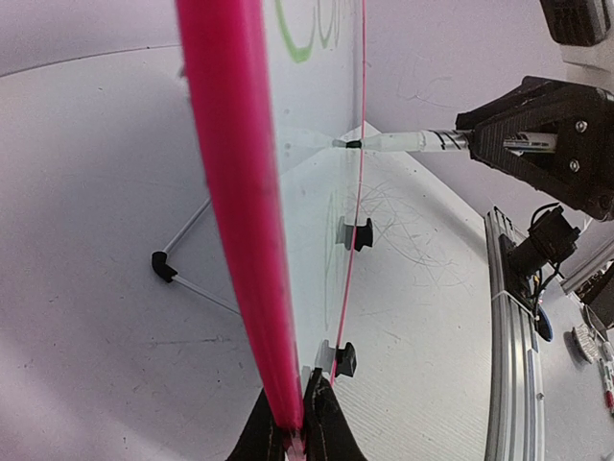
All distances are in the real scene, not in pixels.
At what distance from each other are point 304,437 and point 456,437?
0.875 ft

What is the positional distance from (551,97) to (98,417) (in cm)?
30.0

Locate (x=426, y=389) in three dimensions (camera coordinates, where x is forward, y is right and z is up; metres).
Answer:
(0.269, 0.122, -0.157)

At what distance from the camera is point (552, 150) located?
13.5 cm

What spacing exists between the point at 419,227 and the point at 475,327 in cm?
17.3

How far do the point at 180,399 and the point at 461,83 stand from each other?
0.717 metres

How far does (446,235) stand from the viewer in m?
0.503

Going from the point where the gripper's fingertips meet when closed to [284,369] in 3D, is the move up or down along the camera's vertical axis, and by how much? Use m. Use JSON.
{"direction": "up", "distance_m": 0.026}

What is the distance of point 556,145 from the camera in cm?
13.2

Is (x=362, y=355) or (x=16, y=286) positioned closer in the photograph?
(x=16, y=286)

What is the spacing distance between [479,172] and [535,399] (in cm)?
50.4

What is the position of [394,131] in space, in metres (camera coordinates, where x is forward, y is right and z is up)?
(0.706, 0.220, 0.214)

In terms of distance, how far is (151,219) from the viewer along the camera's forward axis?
0.843 ft

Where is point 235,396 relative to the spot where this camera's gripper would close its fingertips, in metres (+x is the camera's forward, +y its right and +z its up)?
(0.100, -0.042, -0.062)

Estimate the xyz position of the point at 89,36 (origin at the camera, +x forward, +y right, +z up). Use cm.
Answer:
(38.6, -33.3, 30.0)

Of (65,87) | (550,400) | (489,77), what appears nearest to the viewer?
(65,87)

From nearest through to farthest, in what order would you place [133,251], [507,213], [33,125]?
[133,251], [33,125], [507,213]

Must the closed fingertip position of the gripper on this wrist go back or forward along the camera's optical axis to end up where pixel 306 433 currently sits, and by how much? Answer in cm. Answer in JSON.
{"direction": "back", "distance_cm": 1.8}

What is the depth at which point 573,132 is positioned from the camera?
123mm

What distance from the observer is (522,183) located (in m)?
0.618

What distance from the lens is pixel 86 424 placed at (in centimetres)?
13.5

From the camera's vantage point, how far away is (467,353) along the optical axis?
329 millimetres

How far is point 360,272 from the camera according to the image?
34.0cm

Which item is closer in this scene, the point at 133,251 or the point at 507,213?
the point at 133,251

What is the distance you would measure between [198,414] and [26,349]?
0.117m

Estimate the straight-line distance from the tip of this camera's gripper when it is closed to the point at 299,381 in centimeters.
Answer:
3.6

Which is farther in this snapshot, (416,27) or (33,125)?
(416,27)
